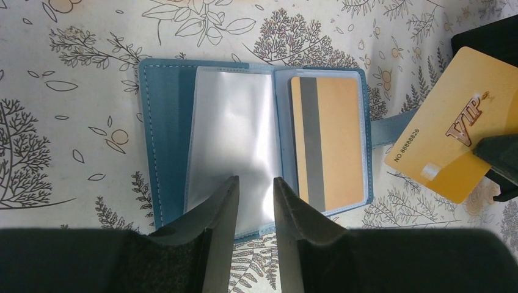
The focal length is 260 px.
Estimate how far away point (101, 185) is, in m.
0.123
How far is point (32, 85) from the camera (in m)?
0.110
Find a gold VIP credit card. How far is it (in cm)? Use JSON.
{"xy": [324, 96], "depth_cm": 16.5}
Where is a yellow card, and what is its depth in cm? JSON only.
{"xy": [468, 110], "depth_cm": 15.8}
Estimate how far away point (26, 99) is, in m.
0.110
